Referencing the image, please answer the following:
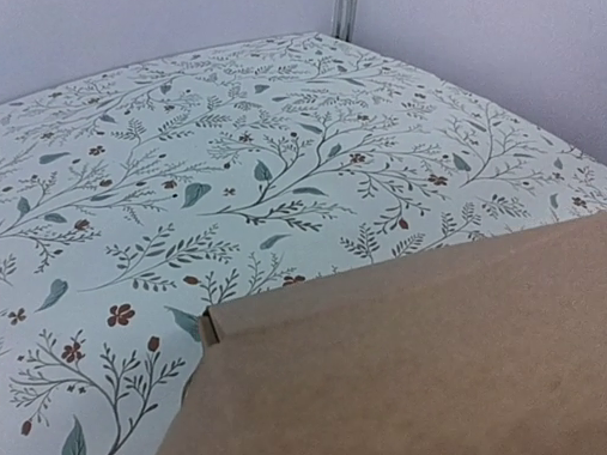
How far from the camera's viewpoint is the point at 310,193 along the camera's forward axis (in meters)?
0.318

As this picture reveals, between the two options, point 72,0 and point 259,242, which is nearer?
point 259,242

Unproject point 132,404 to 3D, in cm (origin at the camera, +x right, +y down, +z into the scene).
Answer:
(-8.2, 8.7, 17.4)

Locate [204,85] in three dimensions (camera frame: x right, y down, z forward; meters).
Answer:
(-0.121, -0.176, 0.474)

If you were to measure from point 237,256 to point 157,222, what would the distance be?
68 mm

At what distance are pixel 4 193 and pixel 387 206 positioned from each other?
0.323 m

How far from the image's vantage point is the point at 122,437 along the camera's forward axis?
0.159 m

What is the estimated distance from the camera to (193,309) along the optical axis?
0.729 ft

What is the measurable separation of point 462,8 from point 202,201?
0.527 metres

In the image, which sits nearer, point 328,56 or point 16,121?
point 16,121

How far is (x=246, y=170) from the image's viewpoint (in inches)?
13.17

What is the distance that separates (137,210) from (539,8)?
1.877 ft

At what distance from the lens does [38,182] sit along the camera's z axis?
0.301m

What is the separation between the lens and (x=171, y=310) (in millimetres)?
220

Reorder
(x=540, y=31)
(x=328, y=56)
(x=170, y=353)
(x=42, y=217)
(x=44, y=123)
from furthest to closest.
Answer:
(x=328, y=56), (x=540, y=31), (x=44, y=123), (x=42, y=217), (x=170, y=353)

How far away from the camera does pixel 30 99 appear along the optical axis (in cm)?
43.3

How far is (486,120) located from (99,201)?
448 mm

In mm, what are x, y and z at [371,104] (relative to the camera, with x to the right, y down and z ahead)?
(82, -145, 465)

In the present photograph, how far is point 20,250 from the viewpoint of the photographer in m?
0.239

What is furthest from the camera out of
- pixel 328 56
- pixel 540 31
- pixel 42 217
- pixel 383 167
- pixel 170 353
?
pixel 328 56

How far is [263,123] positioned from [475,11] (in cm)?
40.8

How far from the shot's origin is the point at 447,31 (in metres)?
0.593
